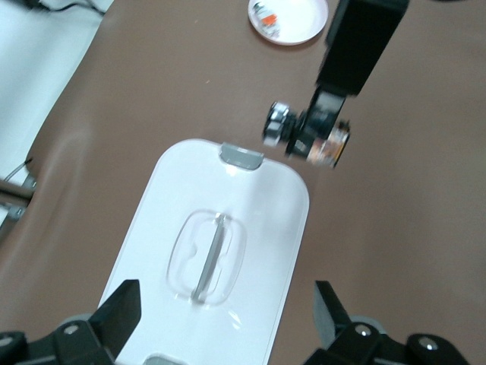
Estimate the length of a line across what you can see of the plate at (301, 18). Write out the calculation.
True span ≈ 17.2 cm
Opposite edges: (251, 22), (325, 22)
Span in the image = 325 − 251 = 74 px
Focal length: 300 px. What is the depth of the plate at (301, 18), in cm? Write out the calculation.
Distance = focal length × true span ÷ span in the image = 300 × 17.2 ÷ 74 = 69.7 cm
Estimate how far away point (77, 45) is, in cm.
67.2
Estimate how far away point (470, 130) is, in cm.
62.9
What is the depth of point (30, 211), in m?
0.569
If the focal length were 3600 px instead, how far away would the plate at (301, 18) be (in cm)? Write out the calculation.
Distance = focal length × true span ÷ span in the image = 3600 × 17.2 ÷ 74 = 836.8 cm
